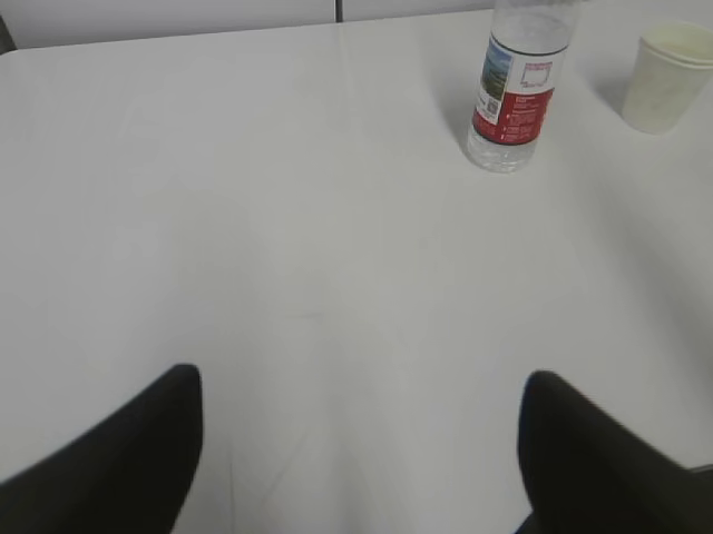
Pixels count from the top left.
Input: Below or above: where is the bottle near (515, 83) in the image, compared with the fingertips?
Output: above
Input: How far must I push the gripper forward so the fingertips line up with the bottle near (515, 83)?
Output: 357 millimeters
